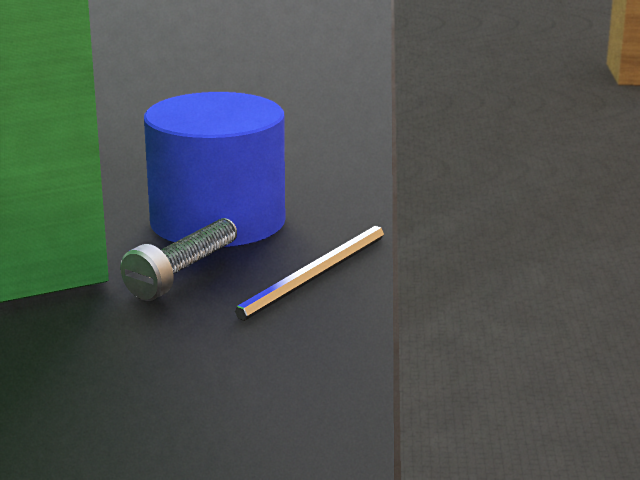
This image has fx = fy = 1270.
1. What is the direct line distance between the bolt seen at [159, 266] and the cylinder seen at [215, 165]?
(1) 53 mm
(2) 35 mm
1
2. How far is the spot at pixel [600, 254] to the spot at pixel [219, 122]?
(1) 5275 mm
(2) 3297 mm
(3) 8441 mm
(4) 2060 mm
4
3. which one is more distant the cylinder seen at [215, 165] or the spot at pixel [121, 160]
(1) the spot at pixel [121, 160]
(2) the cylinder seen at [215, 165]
1
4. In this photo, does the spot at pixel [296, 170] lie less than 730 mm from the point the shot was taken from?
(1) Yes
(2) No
1
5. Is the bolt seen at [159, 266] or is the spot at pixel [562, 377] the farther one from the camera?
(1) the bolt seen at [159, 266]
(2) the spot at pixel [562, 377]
2
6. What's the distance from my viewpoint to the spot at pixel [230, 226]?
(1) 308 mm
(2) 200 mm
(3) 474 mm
3
